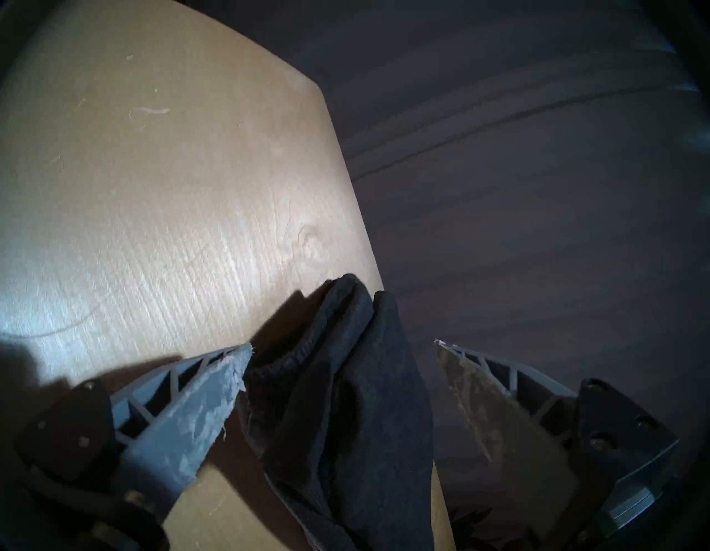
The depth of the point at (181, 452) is 65 mm.
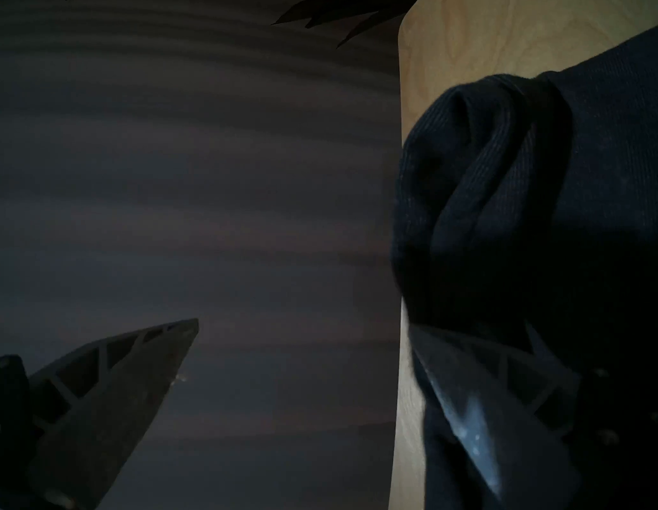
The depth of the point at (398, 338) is 846 mm.
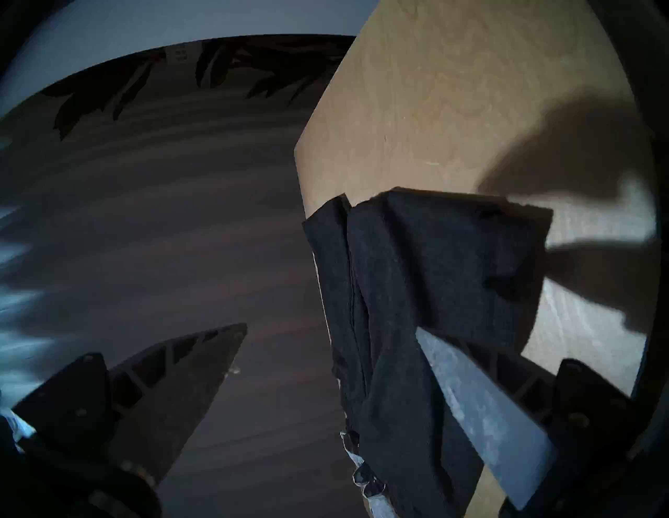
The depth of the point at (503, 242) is 119 mm.
